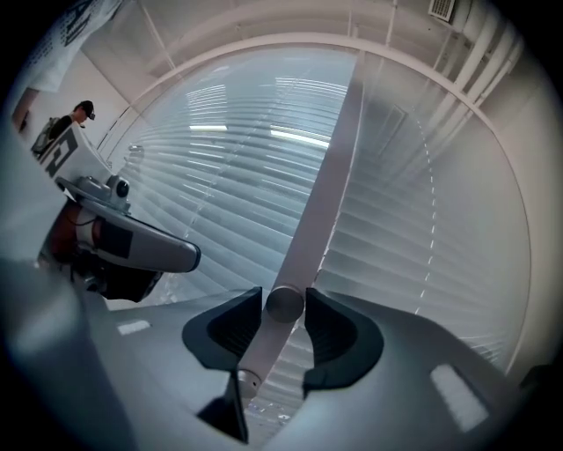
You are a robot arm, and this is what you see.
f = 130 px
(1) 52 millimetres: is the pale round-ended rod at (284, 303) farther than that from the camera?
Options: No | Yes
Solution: Yes
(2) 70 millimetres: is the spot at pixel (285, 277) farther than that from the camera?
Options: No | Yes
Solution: Yes
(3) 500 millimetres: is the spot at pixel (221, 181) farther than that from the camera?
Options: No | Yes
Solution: No
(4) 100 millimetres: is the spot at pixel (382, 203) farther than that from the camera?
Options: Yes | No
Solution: Yes
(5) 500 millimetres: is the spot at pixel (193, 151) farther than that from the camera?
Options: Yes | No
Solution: No
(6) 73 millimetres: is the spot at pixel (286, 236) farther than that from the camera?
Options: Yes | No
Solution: Yes
